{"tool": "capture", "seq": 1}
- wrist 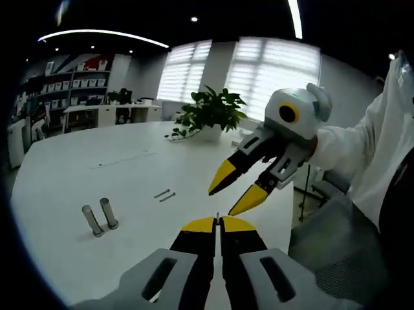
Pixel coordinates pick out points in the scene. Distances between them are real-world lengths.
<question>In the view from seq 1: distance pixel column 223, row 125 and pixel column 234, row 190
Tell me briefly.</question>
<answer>Somewhere around 1.5 feet.</answer>
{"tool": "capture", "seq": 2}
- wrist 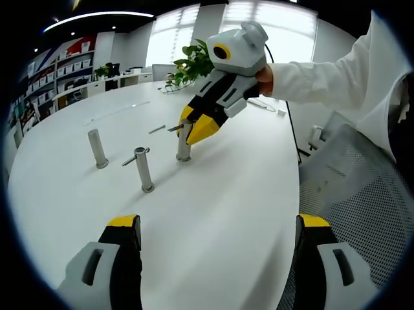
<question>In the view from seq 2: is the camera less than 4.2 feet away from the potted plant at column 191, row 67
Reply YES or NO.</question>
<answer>YES</answer>
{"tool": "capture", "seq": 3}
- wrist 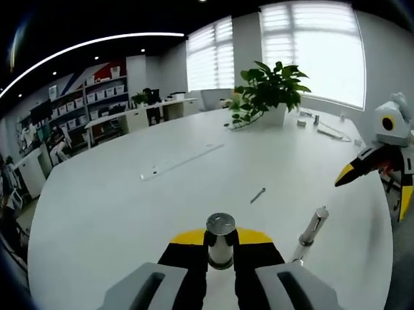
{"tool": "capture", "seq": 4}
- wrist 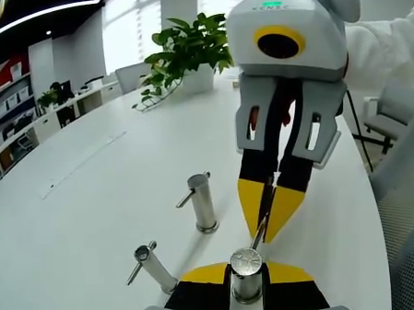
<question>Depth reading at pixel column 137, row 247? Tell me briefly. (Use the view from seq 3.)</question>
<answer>0.6 feet.</answer>
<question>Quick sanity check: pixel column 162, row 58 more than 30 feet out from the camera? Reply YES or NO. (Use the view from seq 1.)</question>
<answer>NO</answer>
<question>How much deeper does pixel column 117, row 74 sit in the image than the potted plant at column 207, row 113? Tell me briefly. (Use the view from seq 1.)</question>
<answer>Something like 7.6 feet.</answer>
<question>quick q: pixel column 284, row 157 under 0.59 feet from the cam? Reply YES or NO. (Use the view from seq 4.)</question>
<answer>YES</answer>
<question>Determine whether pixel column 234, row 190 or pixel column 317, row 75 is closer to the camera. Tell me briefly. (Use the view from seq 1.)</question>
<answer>Pixel column 234, row 190, by the look of it.</answer>
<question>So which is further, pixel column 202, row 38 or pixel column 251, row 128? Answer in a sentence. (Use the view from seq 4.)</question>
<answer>That's pixel column 202, row 38.</answer>
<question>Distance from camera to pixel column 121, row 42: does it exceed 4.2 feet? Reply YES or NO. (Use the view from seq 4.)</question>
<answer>YES</answer>
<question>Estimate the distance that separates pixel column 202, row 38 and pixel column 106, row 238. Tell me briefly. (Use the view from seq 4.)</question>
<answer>approx 2.4 feet</answer>
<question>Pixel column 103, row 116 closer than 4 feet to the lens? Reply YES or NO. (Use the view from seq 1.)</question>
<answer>NO</answer>
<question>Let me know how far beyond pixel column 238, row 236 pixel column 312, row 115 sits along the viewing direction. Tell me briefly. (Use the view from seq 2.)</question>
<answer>Close to 5.3 feet.</answer>
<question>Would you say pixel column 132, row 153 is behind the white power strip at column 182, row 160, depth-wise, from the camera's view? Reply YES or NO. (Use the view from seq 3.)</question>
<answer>YES</answer>
